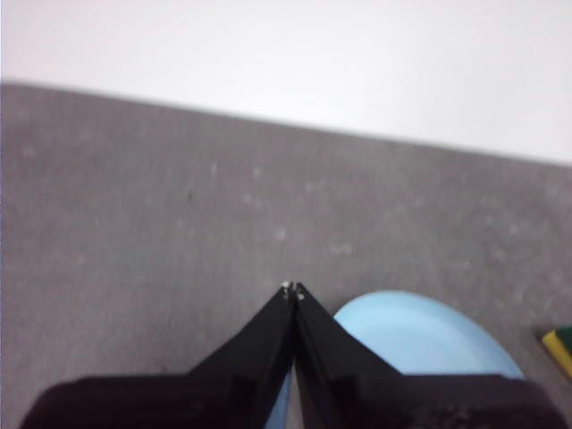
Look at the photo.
Operator: Is the gripper going to be short of the sponge at pixel (557, 340) even after moving 10 cm in the direction it points?
Robot: yes
Operator: Is the sponge at pixel (557, 340) found on the right side of the jaws from the camera's view?
Robot: yes
Operator: Up or down relative to the camera picture to get the arm pointing at the sponge at pixel (557, 340)?
Robot: down
